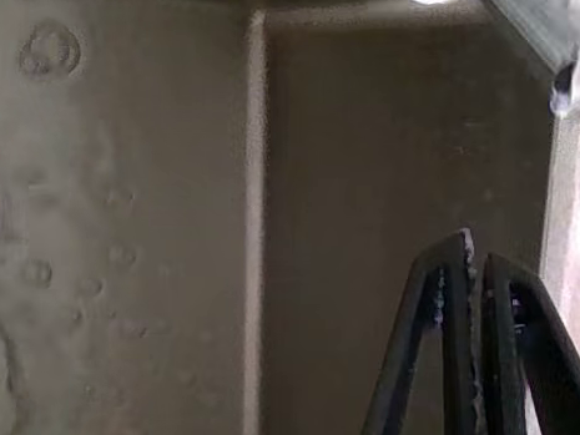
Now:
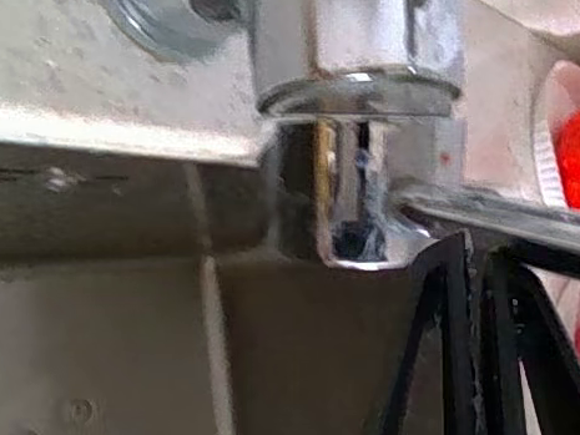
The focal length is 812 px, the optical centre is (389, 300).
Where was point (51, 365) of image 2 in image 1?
[94, 92]
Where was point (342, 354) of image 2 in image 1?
[379, 131]
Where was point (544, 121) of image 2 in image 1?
out of view
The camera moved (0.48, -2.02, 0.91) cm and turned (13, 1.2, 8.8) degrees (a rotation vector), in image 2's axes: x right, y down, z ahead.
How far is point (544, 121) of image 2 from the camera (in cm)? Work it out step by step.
Match in image 1: out of view, so can't triangulate
Estimated depth ≈ 47.1 cm
